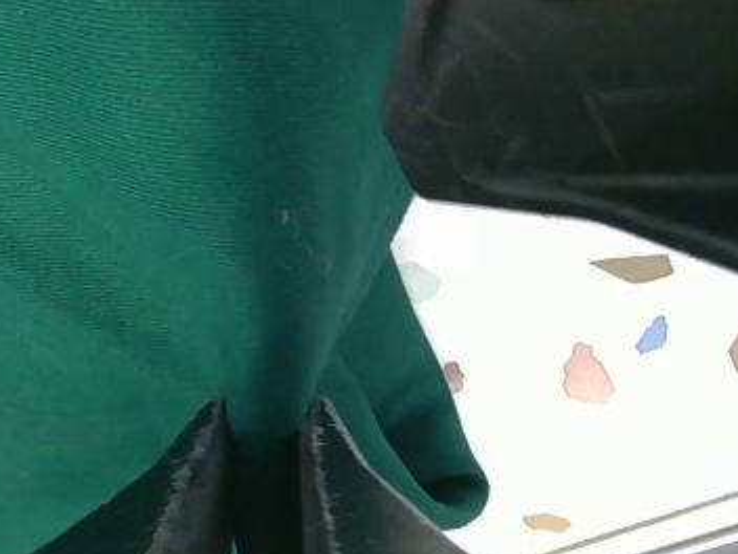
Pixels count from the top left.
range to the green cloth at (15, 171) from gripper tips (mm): 65
